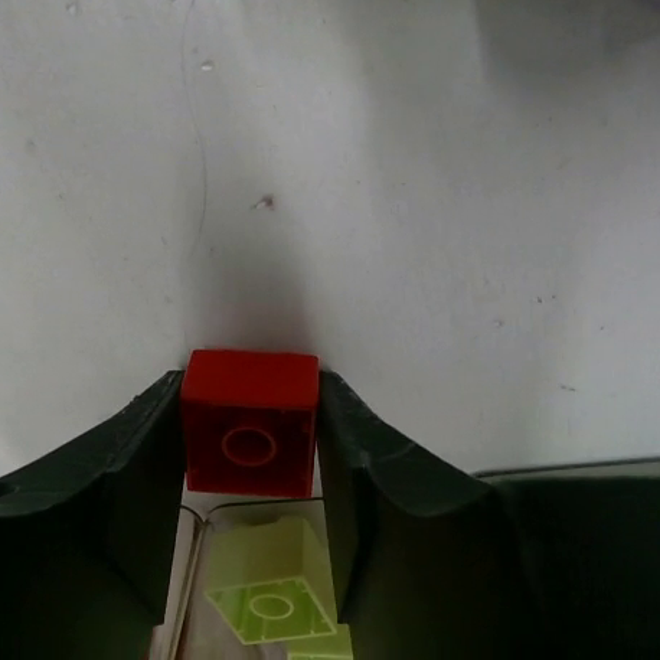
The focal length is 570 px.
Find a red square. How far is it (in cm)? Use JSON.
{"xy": [247, 401], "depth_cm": 12.4}
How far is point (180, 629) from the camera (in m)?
0.146
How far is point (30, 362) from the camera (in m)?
0.153
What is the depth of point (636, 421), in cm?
14.9
